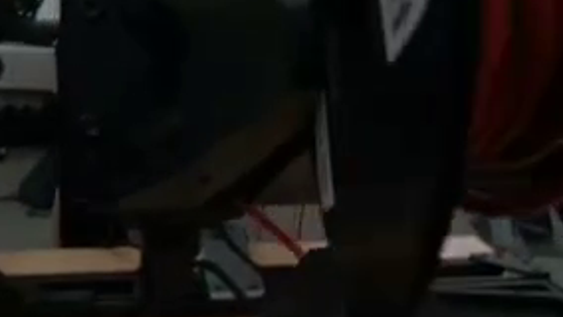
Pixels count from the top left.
The spot at (550, 36) is at a depth of 6.7 centimetres.
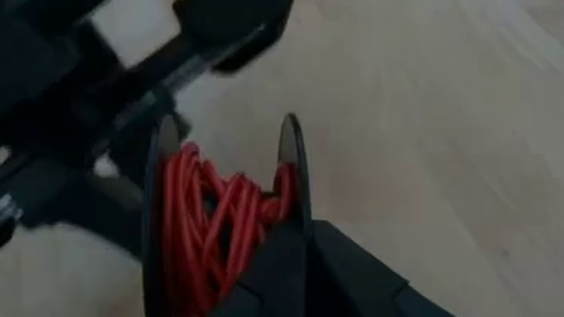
The spot at (161, 6) is at a depth of 35.0 centimetres.
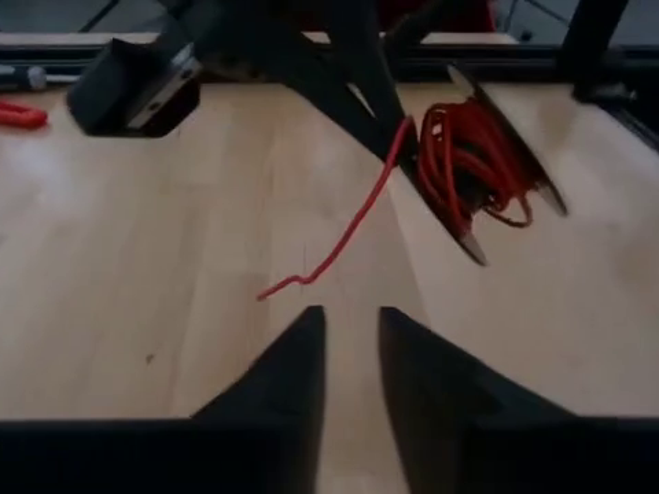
The spot at (448, 51) is at a depth of 50.6 centimetres.
